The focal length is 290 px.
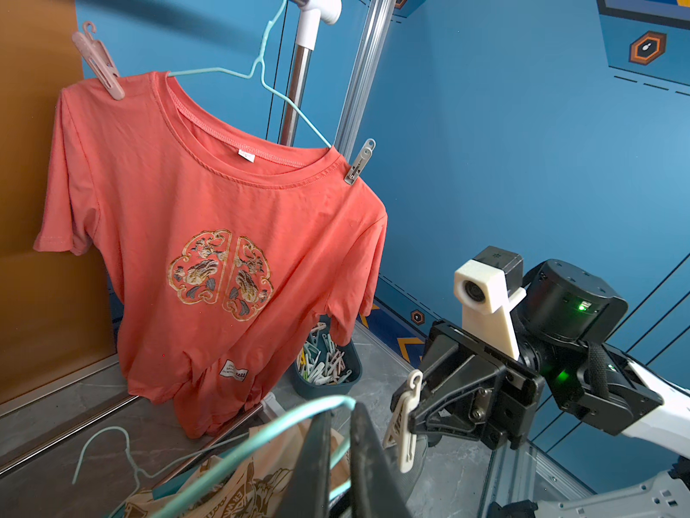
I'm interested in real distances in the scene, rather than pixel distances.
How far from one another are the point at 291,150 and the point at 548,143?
1.778 feet

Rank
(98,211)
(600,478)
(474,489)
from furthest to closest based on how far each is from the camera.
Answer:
(600,478)
(474,489)
(98,211)

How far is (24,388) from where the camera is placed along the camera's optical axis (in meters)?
0.514

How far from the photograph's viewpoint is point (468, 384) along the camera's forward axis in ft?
0.752

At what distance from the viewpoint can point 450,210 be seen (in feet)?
2.404

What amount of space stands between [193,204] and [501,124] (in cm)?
62.8

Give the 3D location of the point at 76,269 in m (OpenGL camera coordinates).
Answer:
(-0.447, -0.015, -0.478)

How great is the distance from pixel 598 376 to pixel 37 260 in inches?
28.33

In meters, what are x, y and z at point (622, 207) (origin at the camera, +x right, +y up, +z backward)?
(0.522, 0.091, -0.545)

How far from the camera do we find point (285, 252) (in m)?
0.403

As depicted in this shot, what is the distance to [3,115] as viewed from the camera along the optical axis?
1.092ft

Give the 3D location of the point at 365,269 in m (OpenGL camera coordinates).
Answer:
(0.030, -0.013, -0.418)

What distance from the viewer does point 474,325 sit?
268mm

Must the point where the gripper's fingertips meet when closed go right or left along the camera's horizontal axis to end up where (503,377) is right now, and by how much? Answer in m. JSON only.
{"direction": "right", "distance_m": 0.131}

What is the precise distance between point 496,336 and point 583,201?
50.4 centimetres

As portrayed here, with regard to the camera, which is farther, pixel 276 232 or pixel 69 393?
pixel 69 393

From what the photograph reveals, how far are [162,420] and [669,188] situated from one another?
3.245 ft

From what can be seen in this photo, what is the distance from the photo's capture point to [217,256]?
1.373 feet

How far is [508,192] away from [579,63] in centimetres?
24.0

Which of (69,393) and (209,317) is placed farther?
(69,393)

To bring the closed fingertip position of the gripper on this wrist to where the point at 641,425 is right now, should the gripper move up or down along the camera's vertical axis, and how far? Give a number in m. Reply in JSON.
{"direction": "down", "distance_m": 0.100}

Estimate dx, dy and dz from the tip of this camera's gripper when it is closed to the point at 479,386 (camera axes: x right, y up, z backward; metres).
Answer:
(0.108, -0.046, -0.138)

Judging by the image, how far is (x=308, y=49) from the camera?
13.31 inches

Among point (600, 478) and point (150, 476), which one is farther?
point (600, 478)

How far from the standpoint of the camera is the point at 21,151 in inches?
14.13

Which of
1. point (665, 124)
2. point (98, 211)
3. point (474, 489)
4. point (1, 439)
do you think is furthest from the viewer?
point (474, 489)

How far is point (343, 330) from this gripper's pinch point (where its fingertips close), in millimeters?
361
